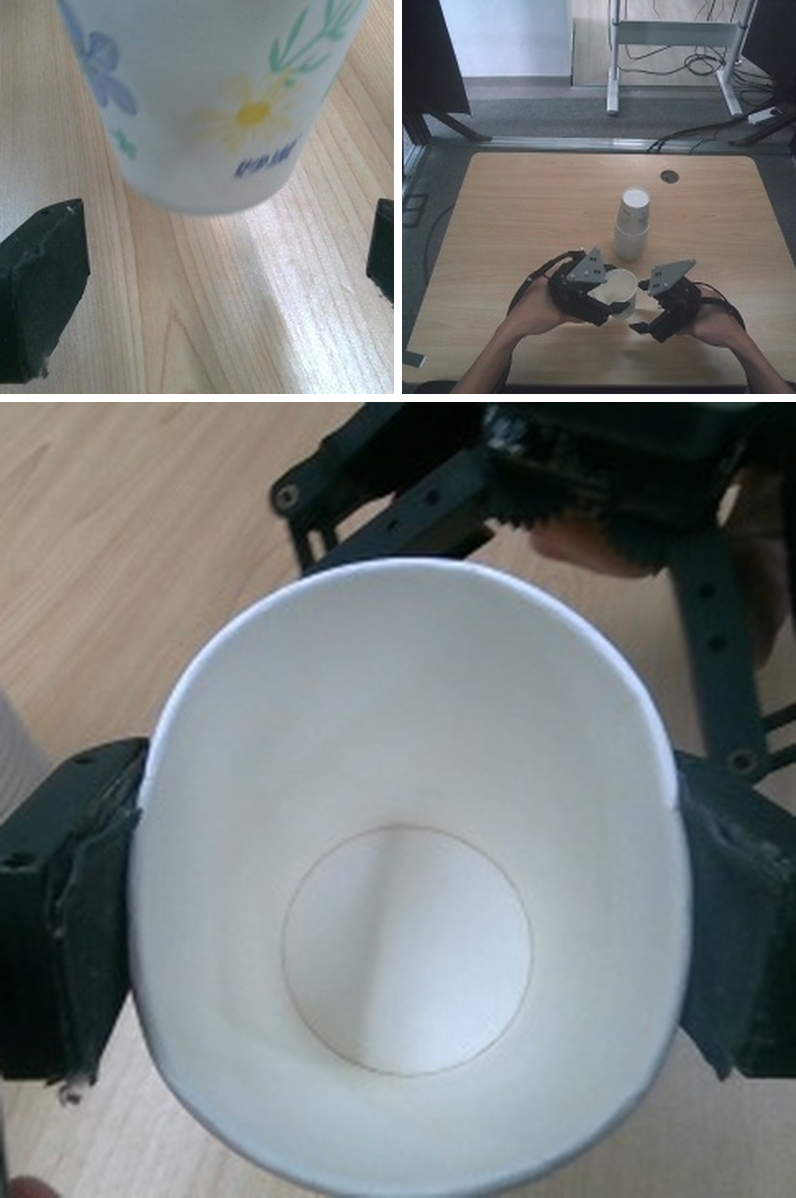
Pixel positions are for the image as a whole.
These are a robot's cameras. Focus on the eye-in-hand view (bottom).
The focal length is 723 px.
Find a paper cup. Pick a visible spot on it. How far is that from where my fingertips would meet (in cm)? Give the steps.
Where the fingertips would meet: at (399, 847), depth: about 11.4 cm
Paper cup: at (406, 884), depth: about 13.3 cm
Ahead = object depth - fingertip depth = 13.3 - 11.4 = 1.9 cm
Right of the fingertips: about 0.3 cm
Down from the fingertips: about 0.8 cm
Distance = sqrt(ahead^2 + right^2 + down^2) = sqrt(1.9^2 + 0.3^2 + 0.8^2) = 2.1 cm
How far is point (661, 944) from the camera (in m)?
0.089
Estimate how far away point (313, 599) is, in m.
0.098
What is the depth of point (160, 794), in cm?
9.6
